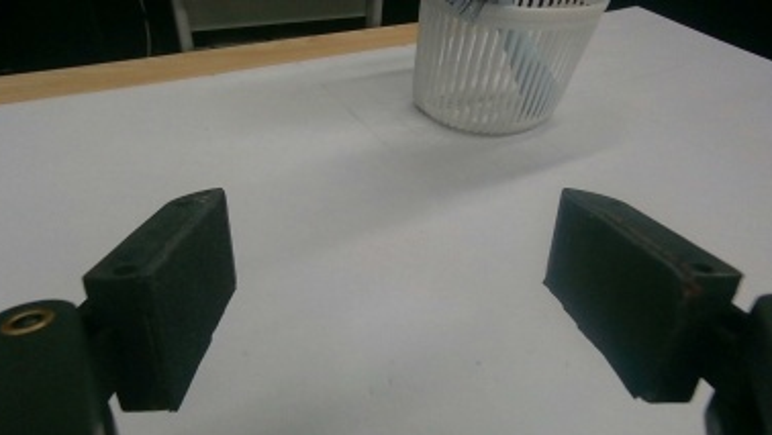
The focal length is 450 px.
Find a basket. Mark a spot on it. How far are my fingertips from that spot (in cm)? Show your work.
Where the fingertips would meet: at (389, 226), depth ≈ 10.8 cm
Basket: at (497, 56), depth ≈ 29.6 cm
Ahead = object depth - fingertip depth = 29.6 - 10.8 = 18.8 cm
Right of the fingertips ≈ 8.0 cm
Down from the fingertips ≈ -12.2 cm
Distance = sqrt(ahead^2 + right^2 + down^2) = sqrt(18.8^2 + 8.0^2 + (-12.2)^2) = 23.8 cm
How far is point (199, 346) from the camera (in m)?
0.087
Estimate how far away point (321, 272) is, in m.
0.231
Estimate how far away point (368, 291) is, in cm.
22.5
